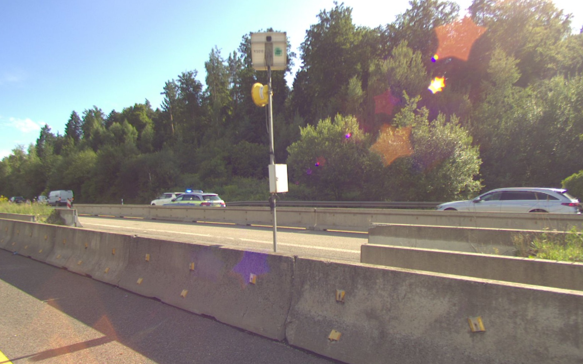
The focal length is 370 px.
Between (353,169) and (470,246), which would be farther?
(353,169)

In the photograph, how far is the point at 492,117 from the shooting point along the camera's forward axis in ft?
134

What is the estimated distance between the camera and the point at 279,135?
6199cm

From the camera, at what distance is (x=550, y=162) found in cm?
3515

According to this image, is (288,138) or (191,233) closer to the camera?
(191,233)

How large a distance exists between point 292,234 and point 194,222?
24.1ft

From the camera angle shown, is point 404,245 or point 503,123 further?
point 503,123

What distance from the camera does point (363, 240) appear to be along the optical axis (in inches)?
426

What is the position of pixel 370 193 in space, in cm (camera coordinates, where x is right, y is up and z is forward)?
(604, -85, 2887)

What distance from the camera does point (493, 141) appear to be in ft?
119

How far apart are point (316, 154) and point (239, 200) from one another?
12.0 m

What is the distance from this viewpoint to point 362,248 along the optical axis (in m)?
9.13

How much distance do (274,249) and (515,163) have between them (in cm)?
3237

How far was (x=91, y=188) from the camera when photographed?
62538 millimetres

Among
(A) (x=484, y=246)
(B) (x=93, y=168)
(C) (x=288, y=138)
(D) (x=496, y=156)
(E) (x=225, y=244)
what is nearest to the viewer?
(A) (x=484, y=246)

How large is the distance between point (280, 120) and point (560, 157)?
4343 cm

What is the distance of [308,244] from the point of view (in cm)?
988

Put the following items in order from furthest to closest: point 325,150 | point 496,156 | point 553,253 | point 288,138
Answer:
point 288,138 > point 496,156 > point 325,150 > point 553,253

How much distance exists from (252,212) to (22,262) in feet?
28.8

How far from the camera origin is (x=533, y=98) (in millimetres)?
39264

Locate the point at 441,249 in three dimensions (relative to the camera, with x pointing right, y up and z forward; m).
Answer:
(2.33, -1.02, 5.87)

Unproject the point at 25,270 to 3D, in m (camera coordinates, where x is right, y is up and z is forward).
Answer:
(-5.53, -1.79, 7.53)

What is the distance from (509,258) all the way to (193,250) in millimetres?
7070
